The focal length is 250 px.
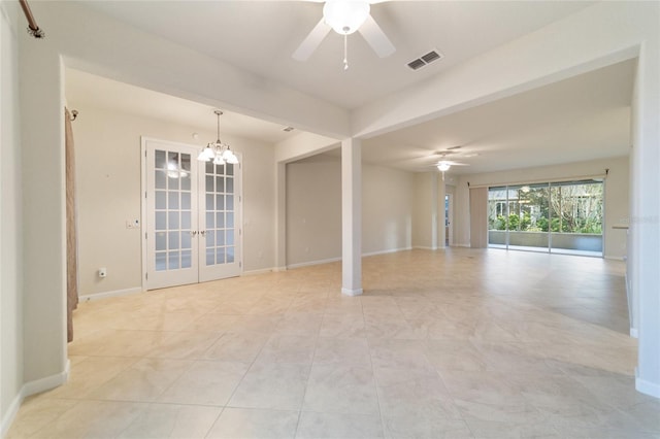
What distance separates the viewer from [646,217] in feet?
5.79

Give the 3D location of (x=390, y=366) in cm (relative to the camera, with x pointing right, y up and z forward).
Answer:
(50, -123, 211)

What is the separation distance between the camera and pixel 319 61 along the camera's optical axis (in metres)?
2.68

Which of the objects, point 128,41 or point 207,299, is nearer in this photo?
point 128,41

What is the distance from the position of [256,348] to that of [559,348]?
2.87 m

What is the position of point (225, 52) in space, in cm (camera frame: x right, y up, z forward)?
(-105, 167, 253)

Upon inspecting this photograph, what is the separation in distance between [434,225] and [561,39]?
7.73 m

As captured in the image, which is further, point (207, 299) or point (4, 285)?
point (207, 299)

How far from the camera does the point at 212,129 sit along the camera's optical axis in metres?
4.92

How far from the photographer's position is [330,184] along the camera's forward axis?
7047mm

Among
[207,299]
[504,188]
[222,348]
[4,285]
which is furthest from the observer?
[504,188]

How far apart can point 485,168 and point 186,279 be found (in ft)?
30.9

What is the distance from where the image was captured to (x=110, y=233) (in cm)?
401

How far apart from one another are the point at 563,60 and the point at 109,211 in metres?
5.84

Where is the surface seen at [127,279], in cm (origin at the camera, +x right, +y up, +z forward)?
(-331, -99, 414)

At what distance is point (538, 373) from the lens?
78.8 inches

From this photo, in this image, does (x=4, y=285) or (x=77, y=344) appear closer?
(x=4, y=285)

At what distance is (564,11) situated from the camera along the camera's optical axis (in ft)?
6.56

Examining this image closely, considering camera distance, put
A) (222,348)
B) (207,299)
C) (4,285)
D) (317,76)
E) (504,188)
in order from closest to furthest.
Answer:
(4,285) → (222,348) → (317,76) → (207,299) → (504,188)

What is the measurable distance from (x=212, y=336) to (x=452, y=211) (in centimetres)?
1003

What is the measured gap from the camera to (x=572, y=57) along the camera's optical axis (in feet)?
6.66

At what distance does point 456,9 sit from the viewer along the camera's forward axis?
6.52 ft

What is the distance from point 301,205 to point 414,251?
4557 mm
